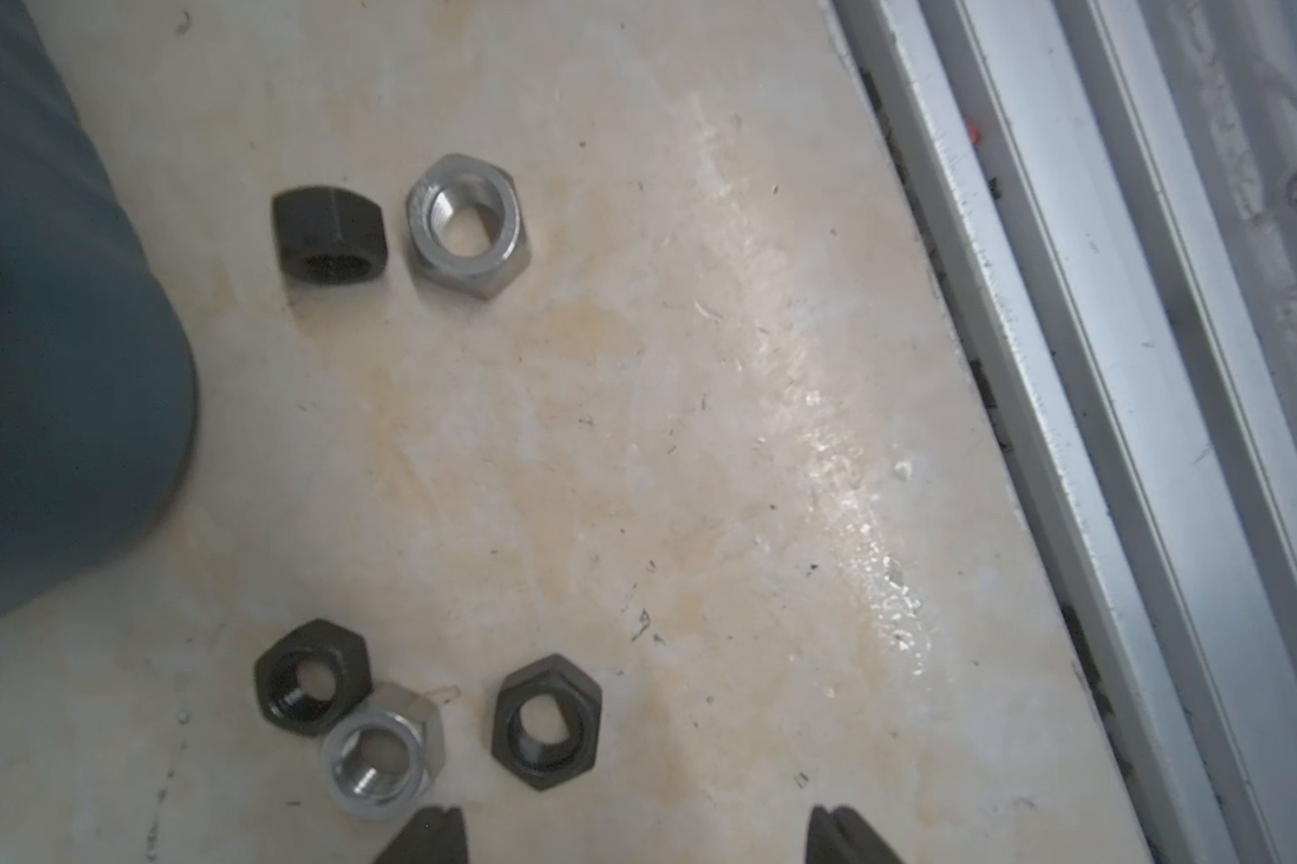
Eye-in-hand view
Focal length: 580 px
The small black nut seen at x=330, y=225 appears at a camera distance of 11.7 cm.
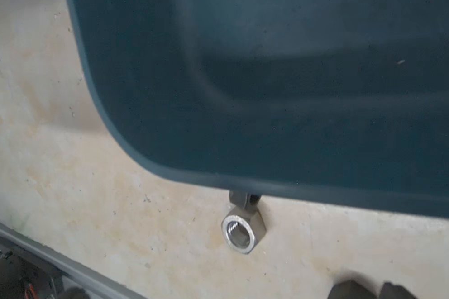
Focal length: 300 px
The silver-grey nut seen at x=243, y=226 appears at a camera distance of 19.3 cm.
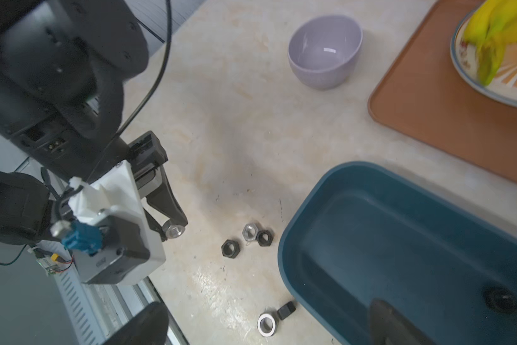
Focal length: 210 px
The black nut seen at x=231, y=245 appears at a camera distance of 32.2 cm.
